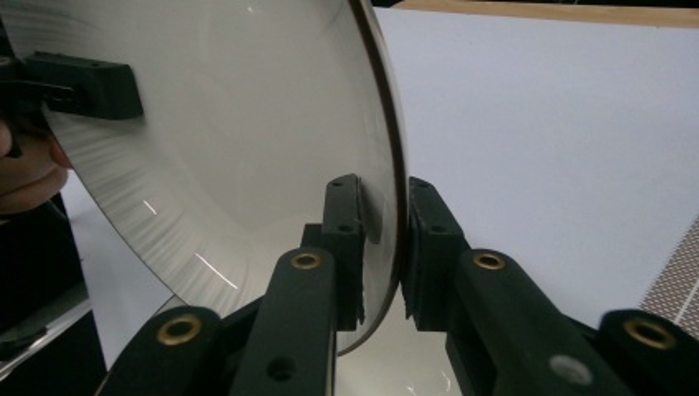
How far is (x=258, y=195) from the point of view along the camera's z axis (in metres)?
0.159

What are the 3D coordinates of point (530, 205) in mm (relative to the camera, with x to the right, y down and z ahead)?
(108, 5, 212)

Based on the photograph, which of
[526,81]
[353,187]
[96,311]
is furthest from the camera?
[526,81]

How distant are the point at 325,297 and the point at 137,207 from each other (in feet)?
0.536

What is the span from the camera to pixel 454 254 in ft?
0.246

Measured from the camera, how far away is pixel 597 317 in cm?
15.9

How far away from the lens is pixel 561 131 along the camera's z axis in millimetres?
253

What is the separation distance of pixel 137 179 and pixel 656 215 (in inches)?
10.64

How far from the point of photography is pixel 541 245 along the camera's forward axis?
192 millimetres

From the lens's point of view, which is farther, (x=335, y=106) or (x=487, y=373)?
(x=335, y=106)

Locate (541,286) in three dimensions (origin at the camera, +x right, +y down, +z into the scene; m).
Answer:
(0.095, 0.044, 0.175)

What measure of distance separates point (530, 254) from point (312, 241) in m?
0.150

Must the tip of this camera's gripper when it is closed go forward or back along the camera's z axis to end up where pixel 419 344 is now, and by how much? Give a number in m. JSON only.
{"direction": "forward", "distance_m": 0.052}

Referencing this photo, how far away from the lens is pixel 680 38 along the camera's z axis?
0.300m

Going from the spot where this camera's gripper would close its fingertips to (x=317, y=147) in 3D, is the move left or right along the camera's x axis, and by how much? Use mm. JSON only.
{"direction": "left", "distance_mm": 19}

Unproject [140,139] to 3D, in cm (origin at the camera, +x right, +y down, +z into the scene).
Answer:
(-10.2, -2.9, 17.5)

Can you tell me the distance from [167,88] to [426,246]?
0.458 feet

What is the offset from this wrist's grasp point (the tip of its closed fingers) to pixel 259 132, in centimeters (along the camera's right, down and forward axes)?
(-4.4, -3.2, 2.7)

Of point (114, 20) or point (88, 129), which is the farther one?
point (88, 129)

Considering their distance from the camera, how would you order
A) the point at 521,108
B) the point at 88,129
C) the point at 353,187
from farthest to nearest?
1. the point at 521,108
2. the point at 88,129
3. the point at 353,187

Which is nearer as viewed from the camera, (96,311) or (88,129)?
(88,129)

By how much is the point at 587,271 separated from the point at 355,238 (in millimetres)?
156

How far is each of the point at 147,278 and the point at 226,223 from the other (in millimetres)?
109

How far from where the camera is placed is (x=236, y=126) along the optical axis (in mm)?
147

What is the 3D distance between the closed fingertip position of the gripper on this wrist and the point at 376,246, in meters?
0.019

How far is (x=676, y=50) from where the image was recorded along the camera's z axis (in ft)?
0.944

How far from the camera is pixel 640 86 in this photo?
0.267 meters
